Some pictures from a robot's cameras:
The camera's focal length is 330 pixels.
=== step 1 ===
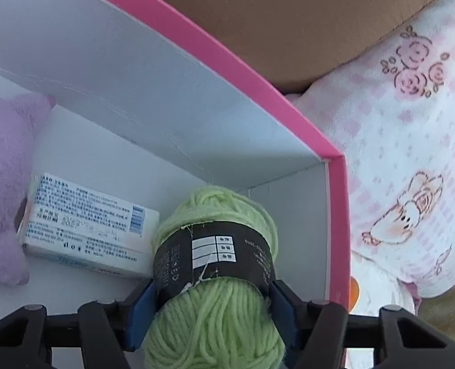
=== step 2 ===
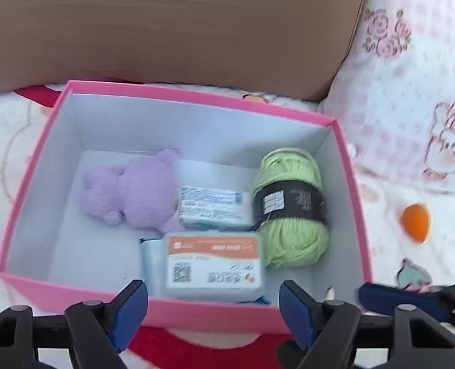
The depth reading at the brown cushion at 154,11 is three hundred seventy-six millimetres.
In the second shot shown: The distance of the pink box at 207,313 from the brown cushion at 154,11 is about three hundred sixty-one millimetres.
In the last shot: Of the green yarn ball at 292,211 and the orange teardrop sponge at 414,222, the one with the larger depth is the orange teardrop sponge.
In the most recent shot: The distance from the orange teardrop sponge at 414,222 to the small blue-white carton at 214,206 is two hundred eighty millimetres.
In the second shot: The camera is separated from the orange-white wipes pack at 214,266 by two hundred seventy-six millimetres.
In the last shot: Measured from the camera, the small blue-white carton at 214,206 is three hundred forty-seven millimetres away.
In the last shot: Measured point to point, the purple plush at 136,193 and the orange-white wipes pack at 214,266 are one hundred eleven millimetres apart.
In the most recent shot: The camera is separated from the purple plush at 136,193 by three hundred twenty-one millimetres.
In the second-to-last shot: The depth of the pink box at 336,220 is two hundred six millimetres.
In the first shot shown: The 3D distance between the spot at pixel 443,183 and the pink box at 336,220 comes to three hundred thirteen millimetres.
